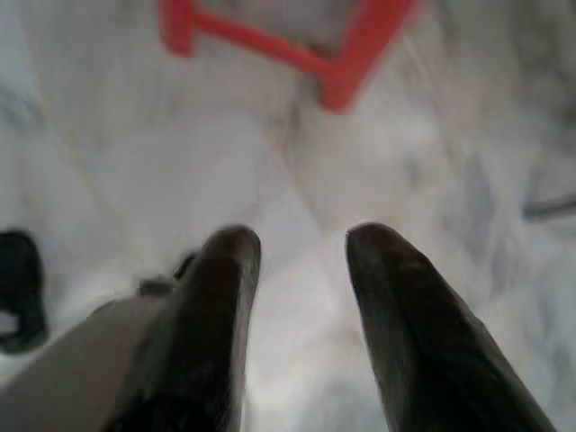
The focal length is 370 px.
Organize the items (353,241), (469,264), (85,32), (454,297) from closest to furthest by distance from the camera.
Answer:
1. (454,297)
2. (353,241)
3. (85,32)
4. (469,264)

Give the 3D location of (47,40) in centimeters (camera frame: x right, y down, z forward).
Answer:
(-38.1, -27.5, 57.6)

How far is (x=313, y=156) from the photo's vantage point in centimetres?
64.5

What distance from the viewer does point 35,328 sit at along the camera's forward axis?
585 millimetres

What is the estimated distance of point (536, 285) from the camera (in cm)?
74.3

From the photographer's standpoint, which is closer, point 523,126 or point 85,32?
point 85,32

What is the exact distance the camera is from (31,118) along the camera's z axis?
0.576 m

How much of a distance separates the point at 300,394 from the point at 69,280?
444mm

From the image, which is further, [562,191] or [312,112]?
[562,191]

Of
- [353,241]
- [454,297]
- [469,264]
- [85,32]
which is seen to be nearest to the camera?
[454,297]

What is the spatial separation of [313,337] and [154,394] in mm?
621

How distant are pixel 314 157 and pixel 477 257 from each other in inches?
14.97

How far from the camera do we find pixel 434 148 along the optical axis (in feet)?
2.270

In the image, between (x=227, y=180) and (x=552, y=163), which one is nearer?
(x=227, y=180)

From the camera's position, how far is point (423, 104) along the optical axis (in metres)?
0.691

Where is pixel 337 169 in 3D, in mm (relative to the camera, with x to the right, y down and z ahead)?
(92, -77, 652)

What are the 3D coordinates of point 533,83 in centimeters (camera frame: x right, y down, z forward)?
(56.6, -29.6, 82.3)

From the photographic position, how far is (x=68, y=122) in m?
0.584

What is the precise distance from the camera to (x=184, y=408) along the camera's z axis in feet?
0.224

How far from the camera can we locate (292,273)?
648 millimetres

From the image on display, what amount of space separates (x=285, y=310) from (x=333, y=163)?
0.278m

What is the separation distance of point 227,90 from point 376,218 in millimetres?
349

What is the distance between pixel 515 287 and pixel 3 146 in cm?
96.3
